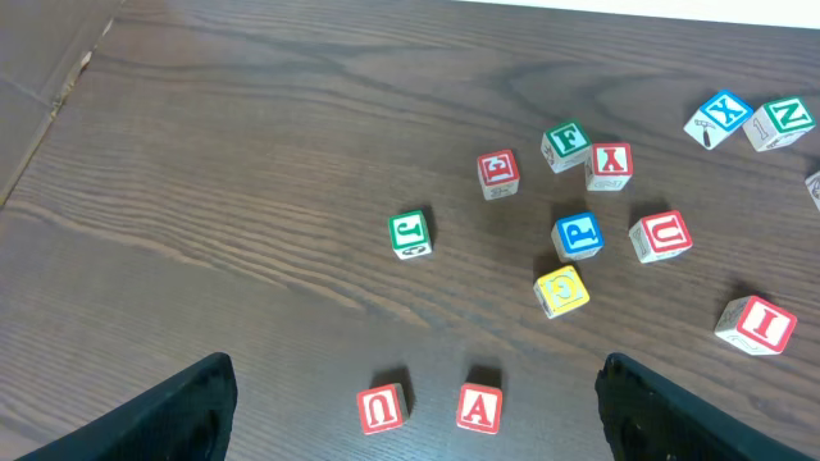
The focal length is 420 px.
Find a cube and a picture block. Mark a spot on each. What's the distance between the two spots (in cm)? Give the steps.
Cube: at (724, 113), depth ~ 34.0 cm
Picture block: at (500, 177), depth ~ 35.4 cm
Gap across the image ~ 19.0 cm
Depth gap = 35.4 - 34.0 = 1.4 cm
Total distance = sqrt(gap across the image**2 + depth gap**2) = sqrt(19.0**2 + 1.4**2) = 19.1 cm
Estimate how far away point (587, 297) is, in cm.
31.3
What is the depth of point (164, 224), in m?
0.43
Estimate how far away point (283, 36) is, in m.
0.49
